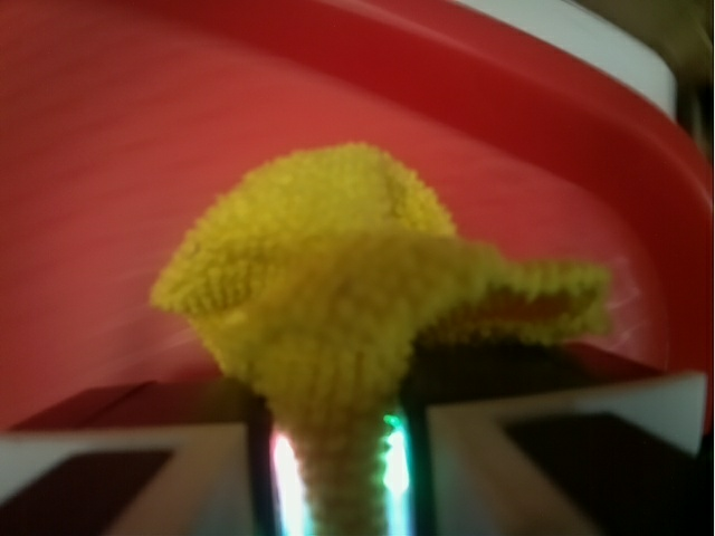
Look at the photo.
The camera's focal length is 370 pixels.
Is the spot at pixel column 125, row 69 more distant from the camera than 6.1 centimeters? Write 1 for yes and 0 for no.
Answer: 1
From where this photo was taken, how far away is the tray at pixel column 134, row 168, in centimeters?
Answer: 10.7 centimeters
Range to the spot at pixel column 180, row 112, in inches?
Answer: 4.3 inches
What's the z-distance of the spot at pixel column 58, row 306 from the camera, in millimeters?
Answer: 100 millimeters
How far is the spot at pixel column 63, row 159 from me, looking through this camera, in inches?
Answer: 4.1 inches
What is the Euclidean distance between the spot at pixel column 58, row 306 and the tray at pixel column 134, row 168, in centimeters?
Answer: 4.6 centimeters
